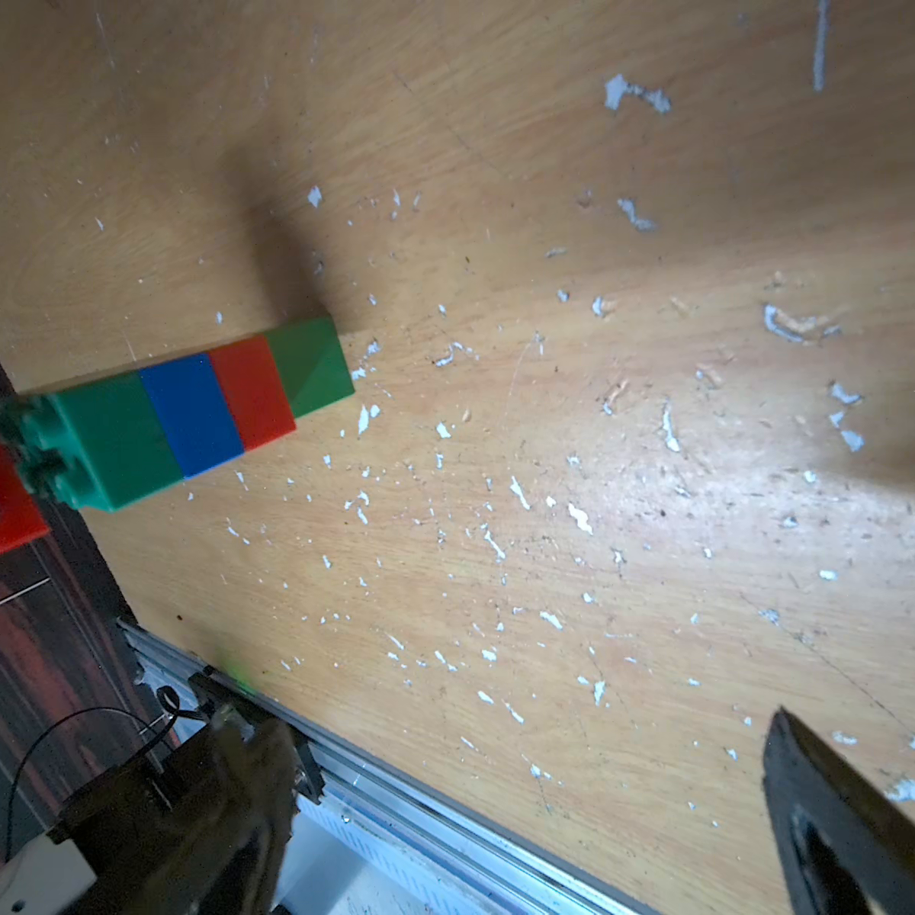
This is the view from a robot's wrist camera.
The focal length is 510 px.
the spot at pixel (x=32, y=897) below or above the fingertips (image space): below
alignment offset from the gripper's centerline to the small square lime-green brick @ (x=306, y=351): left by 8.0 centimetres, then up by 3.4 centimetres
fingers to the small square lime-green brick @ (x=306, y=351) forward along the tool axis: 12.4 centimetres
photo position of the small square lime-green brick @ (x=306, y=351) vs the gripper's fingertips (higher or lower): higher
